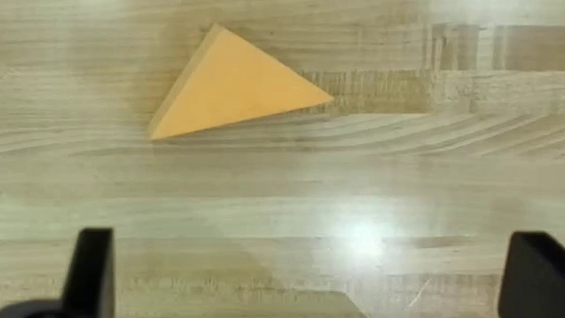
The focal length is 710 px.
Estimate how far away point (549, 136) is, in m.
0.44
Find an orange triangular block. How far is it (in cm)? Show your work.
Position in the image: (237, 87)
Edges: (221, 27), (241, 121)
Size in pixels = √((241 − 221)² + (121 − 27)²) = 96 px
Actual size ≈ 5.1 cm
Depth = focal length × actual size / size in pixels = 710 × 5.1 / 96 = 37.7 cm
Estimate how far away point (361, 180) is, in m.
0.44
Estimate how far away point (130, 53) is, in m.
0.41
